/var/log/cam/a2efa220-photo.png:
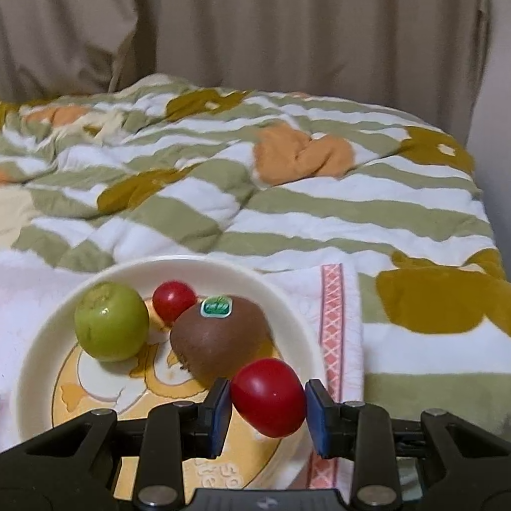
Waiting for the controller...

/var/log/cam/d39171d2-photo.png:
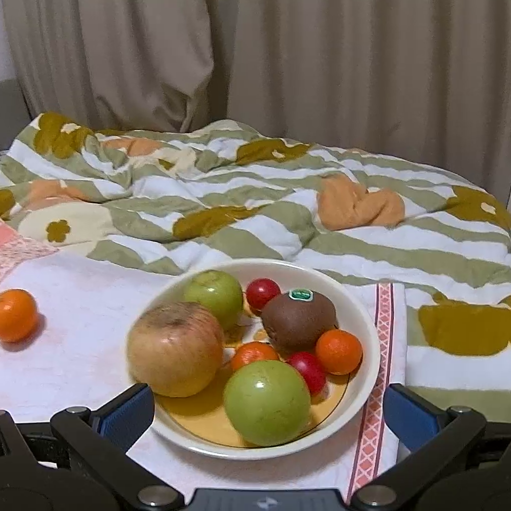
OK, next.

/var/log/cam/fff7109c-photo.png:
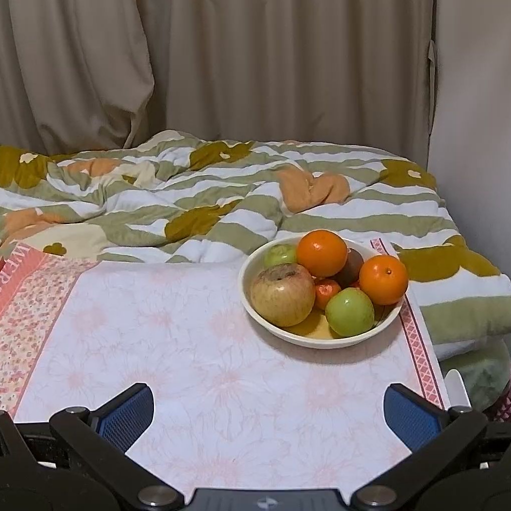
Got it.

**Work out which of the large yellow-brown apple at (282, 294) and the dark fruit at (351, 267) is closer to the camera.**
the large yellow-brown apple

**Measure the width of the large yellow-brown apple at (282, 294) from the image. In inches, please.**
about 2.8in

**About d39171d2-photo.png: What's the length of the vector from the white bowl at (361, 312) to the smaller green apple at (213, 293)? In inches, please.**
about 4.8in

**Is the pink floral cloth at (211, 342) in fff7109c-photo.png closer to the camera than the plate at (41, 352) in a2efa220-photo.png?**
no

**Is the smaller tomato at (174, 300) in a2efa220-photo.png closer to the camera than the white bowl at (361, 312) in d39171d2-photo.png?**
yes

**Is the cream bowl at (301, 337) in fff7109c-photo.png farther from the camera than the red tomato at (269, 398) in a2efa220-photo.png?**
yes

